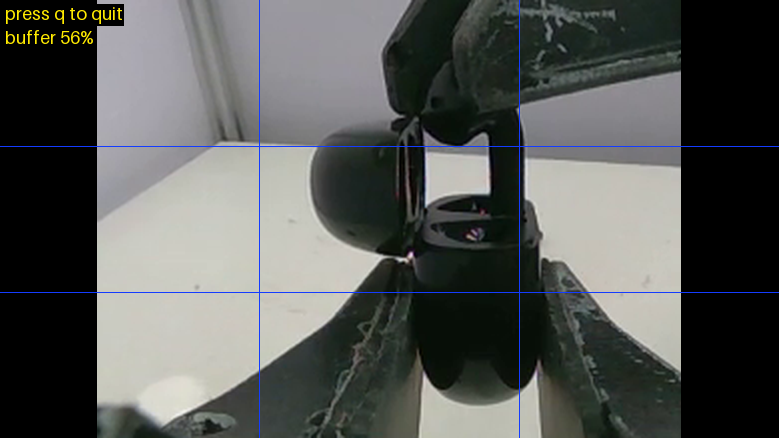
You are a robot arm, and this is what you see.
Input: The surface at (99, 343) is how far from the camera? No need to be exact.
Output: 61 cm
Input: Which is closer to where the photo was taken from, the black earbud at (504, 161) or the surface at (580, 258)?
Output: the black earbud at (504, 161)
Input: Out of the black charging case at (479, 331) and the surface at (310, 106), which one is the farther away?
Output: the surface at (310, 106)
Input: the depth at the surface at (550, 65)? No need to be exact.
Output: 13 cm
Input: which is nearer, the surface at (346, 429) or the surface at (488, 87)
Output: the surface at (346, 429)
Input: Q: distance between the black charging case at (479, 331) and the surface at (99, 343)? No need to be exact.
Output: 54 cm
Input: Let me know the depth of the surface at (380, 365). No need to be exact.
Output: 10 cm
